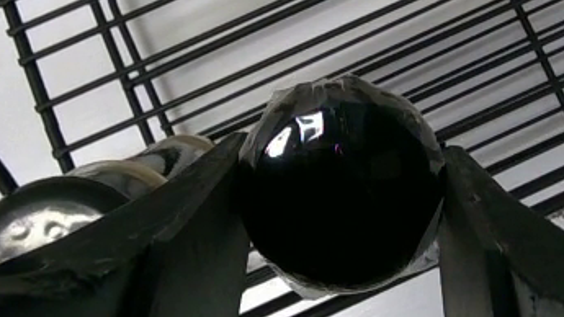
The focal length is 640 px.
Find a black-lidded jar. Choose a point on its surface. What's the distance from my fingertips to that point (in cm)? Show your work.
Where the fingertips would meet: at (345, 153), depth ≈ 14.9 cm
Black-lidded jar: at (337, 188), depth ≈ 12.1 cm
Ahead = object depth − fingertip depth = 12.1 − 14.9 = -2.8 cm
Right of the fingertips ≈ 0.0 cm
Down from the fingertips ≈ 0.3 cm
Straight-line distance = √(ahead² + right² + down²) = √((-2.8)² + 0.0² + 0.3²) = 2.8 cm
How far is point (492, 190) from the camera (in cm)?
10.9
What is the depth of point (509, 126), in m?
0.374
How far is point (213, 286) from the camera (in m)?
0.108
